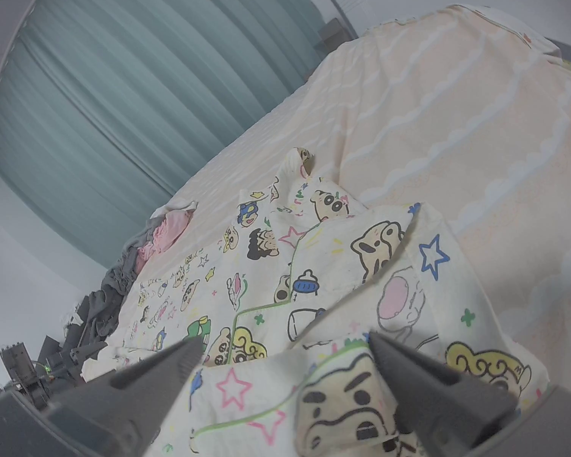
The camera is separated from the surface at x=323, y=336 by 0.117 m.
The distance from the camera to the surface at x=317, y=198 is 0.196 m.
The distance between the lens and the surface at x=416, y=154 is 0.175 m.
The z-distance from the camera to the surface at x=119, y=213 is 1.522 m.
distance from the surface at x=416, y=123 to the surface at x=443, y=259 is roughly 0.186 m
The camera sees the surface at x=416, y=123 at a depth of 0.193 m.
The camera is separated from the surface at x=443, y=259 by 0.092 m.
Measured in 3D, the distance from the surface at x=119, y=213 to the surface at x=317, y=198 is 2.102 m.
